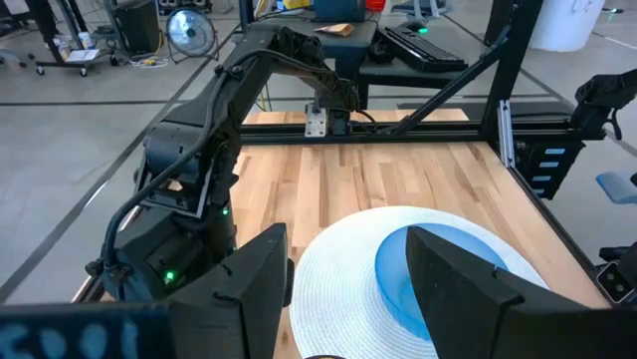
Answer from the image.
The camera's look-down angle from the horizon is 39 deg.
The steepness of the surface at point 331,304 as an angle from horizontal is 3 deg.
